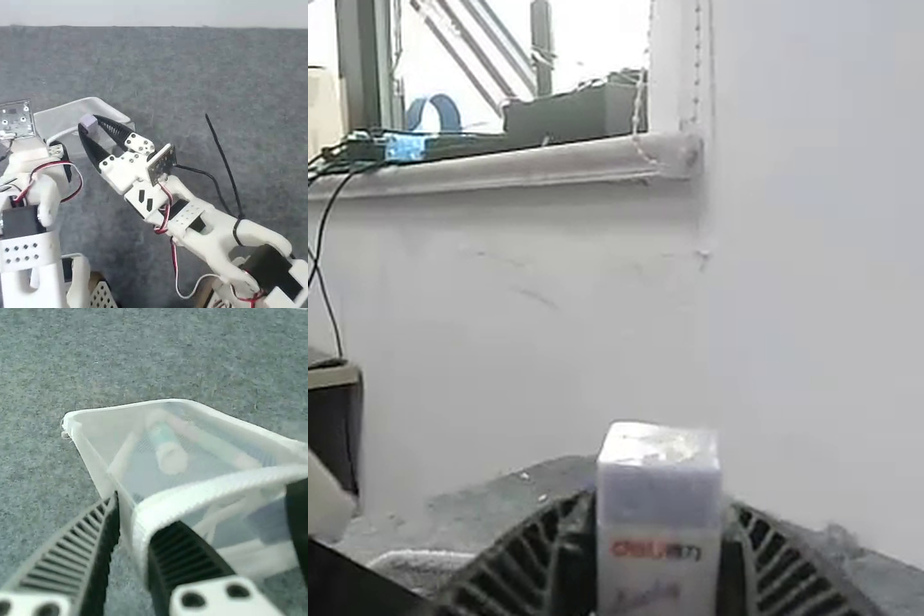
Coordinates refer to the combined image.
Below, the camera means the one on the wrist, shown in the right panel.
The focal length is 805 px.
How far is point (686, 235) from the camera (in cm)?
64.6
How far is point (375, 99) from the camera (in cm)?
152.3
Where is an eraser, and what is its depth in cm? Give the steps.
Location: (654, 581)
Edge pixels: (596, 598), (714, 600)
Size in the image = sqrt((714 - 596)^2 + (600 - 598)^2) = 118 px
Real size: about 1.7 cm
Depth = focal length * real size / size in the image = 805 * 1.7 / 118 = 11.6 cm
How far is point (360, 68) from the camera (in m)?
1.520
